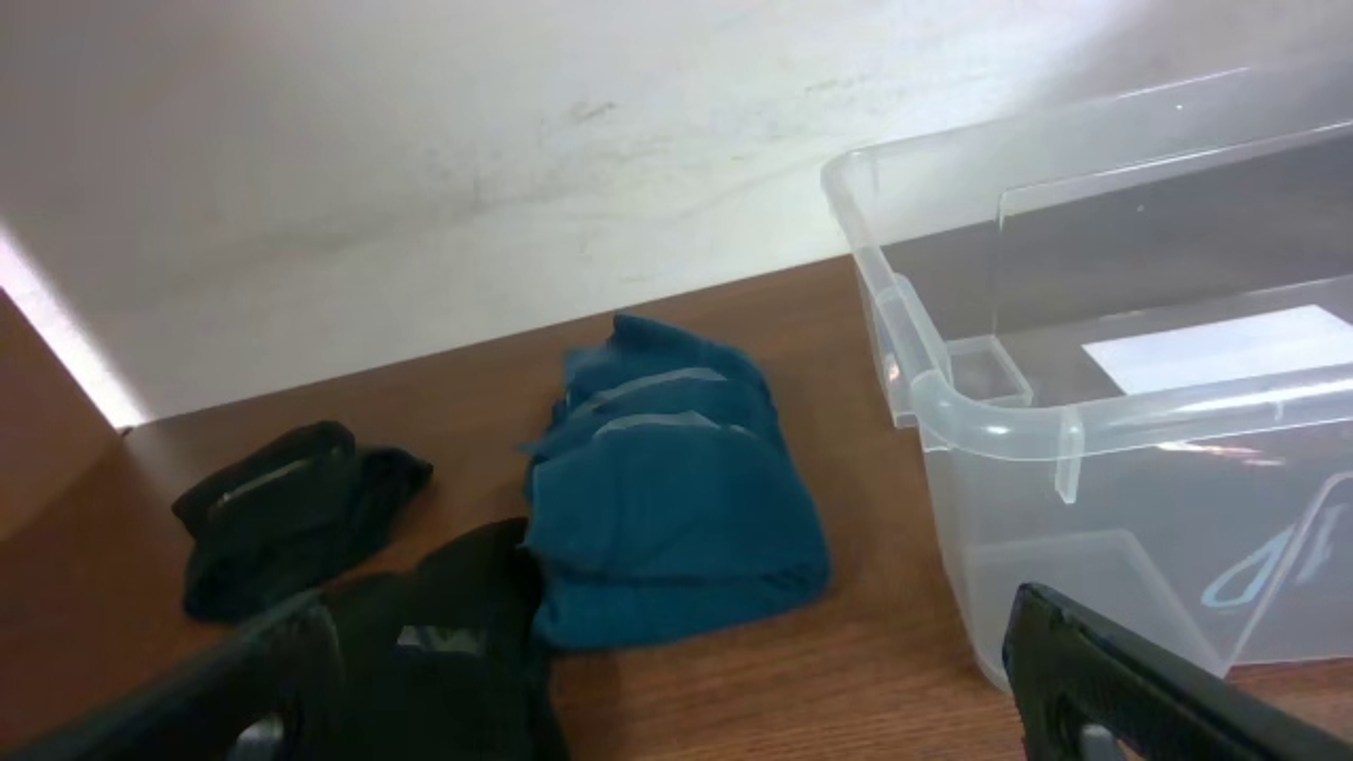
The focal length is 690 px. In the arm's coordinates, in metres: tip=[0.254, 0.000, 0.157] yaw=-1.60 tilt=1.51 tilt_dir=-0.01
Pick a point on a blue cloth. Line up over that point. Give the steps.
Blue cloth: pixel (673, 542)
Spot straight below the gripper: below the image
Gap right in the image ~ -0.030 m
Gap up in the image ~ 0.141 m
Image right, in the arm's axes = (cos(yaw), sin(yaw)) = (cos(-1.60), sin(-1.60)) = (-0.029, -1.000)
Image up, in the arm's axes = (-sin(yaw), cos(yaw)) = (1.000, -0.029)
Move = gap right * image right + gap up * image up = -0.030 * (-0.029, -1.000) + 0.141 * (1.000, -0.029) = (0.142, 0.026) m
Goal = tip + move = (0.254, 0.000) + (0.142, 0.026) = (0.396, 0.026) m
Distance to move = sqrt(0.142**2 + 0.026**2) = 0.144 m
Lined up already (within 0.02 m)? 0.144 >= 0.02, so no
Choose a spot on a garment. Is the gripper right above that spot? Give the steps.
Garment: pixel (288, 514)
Spot straight below the gripper: below the image
Gap right in the image ~ -0.262 m
Gap up in the image ~ 0.232 m
Image right, in the arm's axes = (cos(yaw), sin(yaw)) = (cos(-1.60), sin(-1.60)) = (-0.029, -1.000)
Image up, in the arm's axes = (-sin(yaw), cos(yaw)) = (1.000, -0.029)
Move = gap right * image right + gap up * image up = -0.262 * (-0.029, -1.000) + 0.232 * (1.000, -0.029) = (0.240, 0.255) m
Goal = tip + move = (0.254, 0.000) + (0.240, 0.255) = (0.494, 0.255) m
Distance to move = sqrt(0.240**2 + 0.255**2) = 0.350 m
Lined up (within 0.02 m)? 0.350 >= 0.02, so no
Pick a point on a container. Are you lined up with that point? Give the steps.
Container: pixel (1102, 244)
Spot straight below the gripper: below the image
Gap right in the image ~ 0.231 m
Gap up in the image ~ 0.328 m
Image right, in the arm's axes = (cos(yaw), sin(yaw)) = (cos(-1.60), sin(-1.60)) = (-0.029, -1.000)
Image up, in the arm's axes = (-sin(yaw), cos(yaw)) = (1.000, -0.029)
Move = gap right * image right + gap up * image up = 0.231 * (-0.029, -1.000) + 0.328 * (1.000, -0.029) = (0.321, -0.241) m
Goal = tip + move = (0.254, 0.000) + (0.321, -0.241) = (0.575, -0.241) m
Distance to move = sqrt(0.321**2 + (-0.241)**2) = 0.401 m
Lined up (within 0.02 m)? 0.401 >= 0.02, so no
